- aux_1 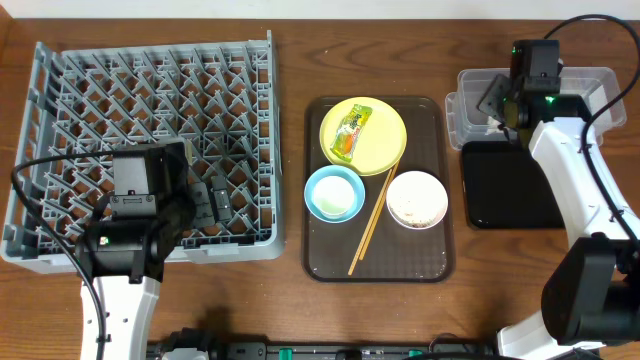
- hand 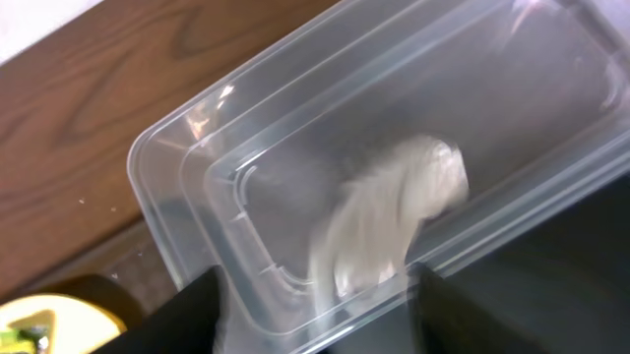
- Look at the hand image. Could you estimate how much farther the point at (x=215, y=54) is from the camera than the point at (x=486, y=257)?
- 5.7 centimeters
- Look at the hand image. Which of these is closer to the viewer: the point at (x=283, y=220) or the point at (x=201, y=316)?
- The point at (x=201, y=316)
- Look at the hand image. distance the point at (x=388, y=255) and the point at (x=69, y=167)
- 28.7 centimeters
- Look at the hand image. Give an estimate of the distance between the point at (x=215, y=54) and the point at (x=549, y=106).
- 27.1 centimeters
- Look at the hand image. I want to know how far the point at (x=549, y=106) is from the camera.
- 23.2 centimeters
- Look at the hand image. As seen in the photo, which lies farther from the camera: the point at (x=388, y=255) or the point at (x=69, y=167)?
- The point at (x=69, y=167)
